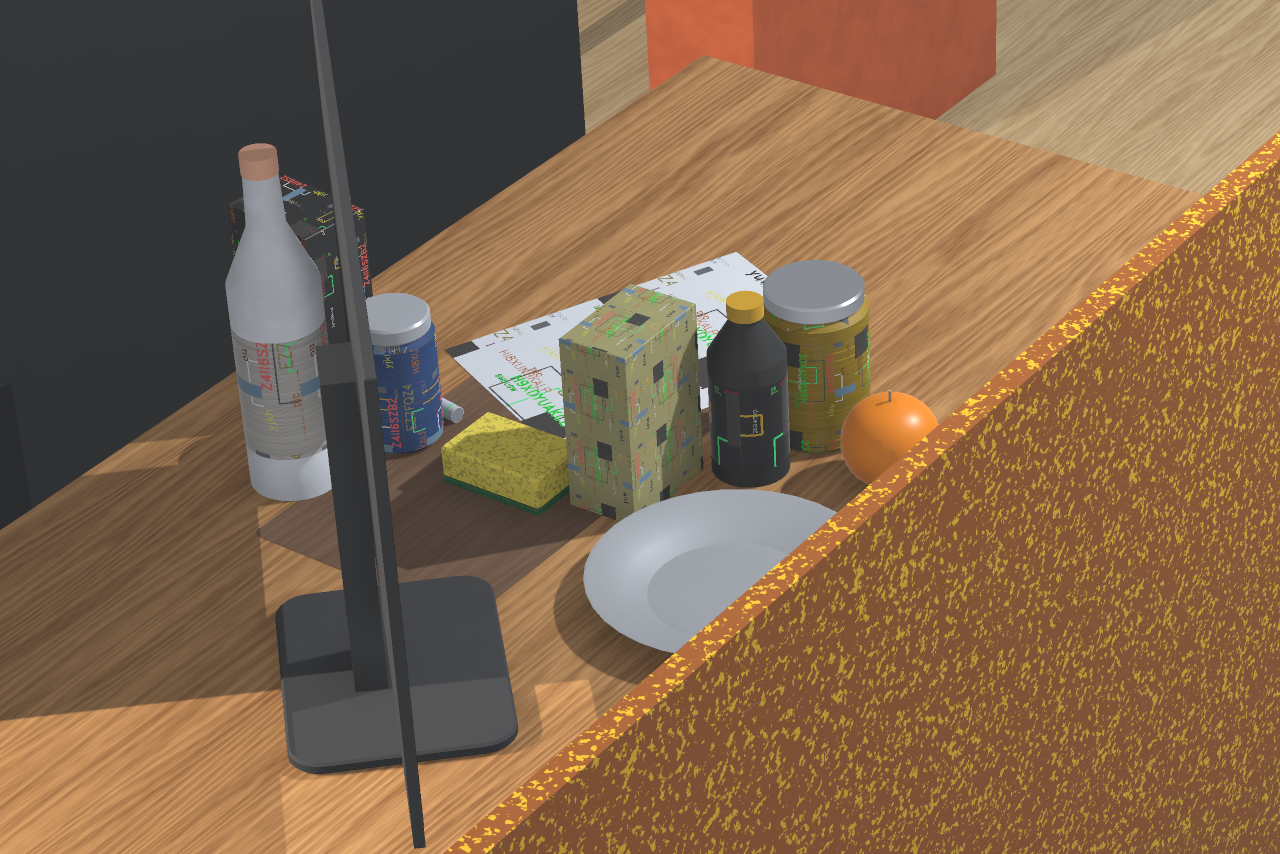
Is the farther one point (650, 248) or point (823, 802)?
point (650, 248)

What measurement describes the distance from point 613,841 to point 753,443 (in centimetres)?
83.3

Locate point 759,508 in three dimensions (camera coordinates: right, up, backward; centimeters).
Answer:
(9.5, -6.5, -279.8)

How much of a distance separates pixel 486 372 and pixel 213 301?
0.360 meters

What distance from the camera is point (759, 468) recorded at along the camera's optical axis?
2845 mm

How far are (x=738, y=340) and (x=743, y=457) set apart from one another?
0.337 feet

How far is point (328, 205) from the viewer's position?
2.919m

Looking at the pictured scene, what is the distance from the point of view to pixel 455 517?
2838 mm

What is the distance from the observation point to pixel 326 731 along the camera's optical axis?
2.591 meters

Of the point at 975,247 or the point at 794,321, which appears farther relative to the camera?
the point at 975,247

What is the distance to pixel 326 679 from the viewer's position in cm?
264.5

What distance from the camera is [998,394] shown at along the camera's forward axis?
7.528ft

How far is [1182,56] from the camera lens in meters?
5.268

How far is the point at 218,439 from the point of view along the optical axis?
9.696 feet

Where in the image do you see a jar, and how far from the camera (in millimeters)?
(406, 371), 2873 millimeters

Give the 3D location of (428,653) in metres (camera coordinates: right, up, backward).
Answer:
(-0.160, -0.171, -2.667)

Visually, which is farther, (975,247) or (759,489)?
(975,247)

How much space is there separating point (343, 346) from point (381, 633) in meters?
0.225
